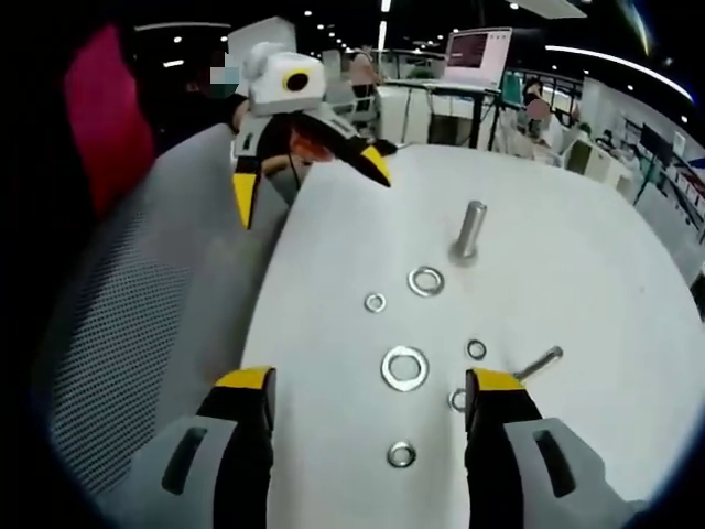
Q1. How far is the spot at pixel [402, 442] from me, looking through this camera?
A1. 12.4 centimeters

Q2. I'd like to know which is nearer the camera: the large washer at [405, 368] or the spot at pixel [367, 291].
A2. the large washer at [405, 368]

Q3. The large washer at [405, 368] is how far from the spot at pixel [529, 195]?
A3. 39.7 centimeters

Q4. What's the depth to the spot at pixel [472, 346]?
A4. 16.9 centimeters

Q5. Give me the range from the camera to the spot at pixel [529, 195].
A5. 34.0 centimeters

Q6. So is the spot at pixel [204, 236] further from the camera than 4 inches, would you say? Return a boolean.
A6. true

